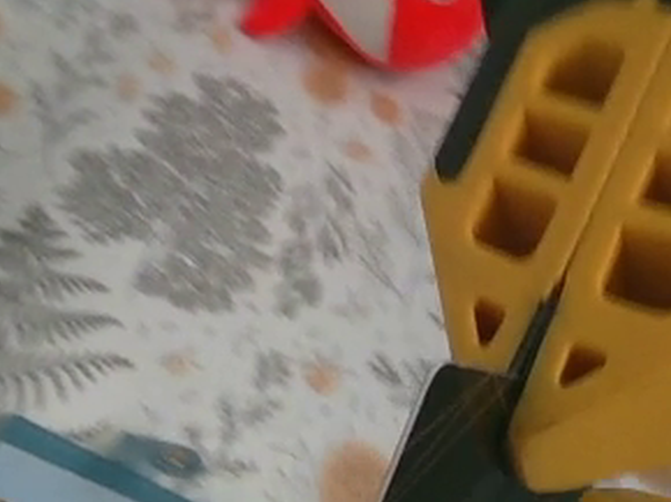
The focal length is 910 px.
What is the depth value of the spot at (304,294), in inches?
17.2in.
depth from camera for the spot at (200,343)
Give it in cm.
39.9cm.
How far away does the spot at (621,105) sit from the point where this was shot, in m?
0.125m.
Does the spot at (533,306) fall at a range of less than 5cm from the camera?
No.
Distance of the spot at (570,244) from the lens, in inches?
4.8in.
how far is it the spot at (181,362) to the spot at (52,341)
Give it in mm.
55mm.
